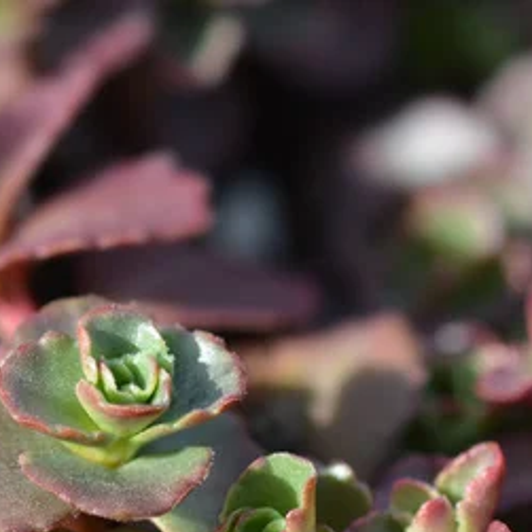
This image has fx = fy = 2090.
Input: From where the camera stands, is the leaf rosette at (73, 424) or the fleshy leaf at (104, 217) closer?
Output: The leaf rosette.
Input: Who's closer to the camera, the surface at (344, 374) or the surface at (308, 117)?
Output: The surface at (344, 374).
Input: What is the depth value of the red-tinged leaf at (202, 289)? Round it.
Output: 18 cm.
